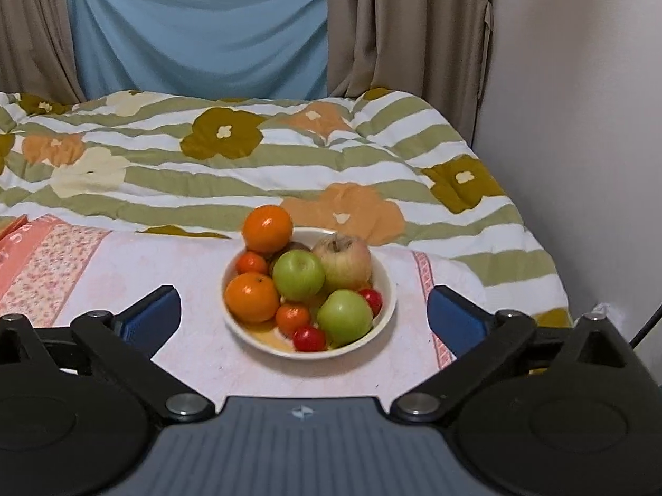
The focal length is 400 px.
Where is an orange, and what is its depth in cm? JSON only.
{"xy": [267, 230], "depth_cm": 45.8}
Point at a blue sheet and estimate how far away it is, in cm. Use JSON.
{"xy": [229, 27], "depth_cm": 153.0}
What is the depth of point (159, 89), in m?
1.656
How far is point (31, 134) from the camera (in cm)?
108.7
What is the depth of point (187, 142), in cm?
114.5
